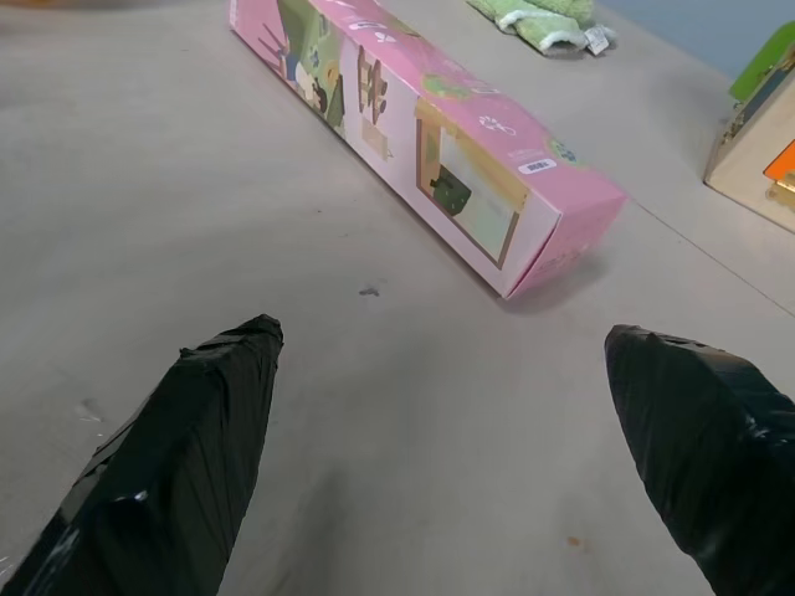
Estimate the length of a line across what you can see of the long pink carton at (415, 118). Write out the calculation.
Real size ~ 6.8 cm
Opposite edges: (370, 166), (464, 68)
Size in the image = sqrt((464 - 370)**2 + (166 - 68)**2) = 136 px
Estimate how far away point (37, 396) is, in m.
0.139
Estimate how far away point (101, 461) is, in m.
0.059
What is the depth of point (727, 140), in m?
0.363
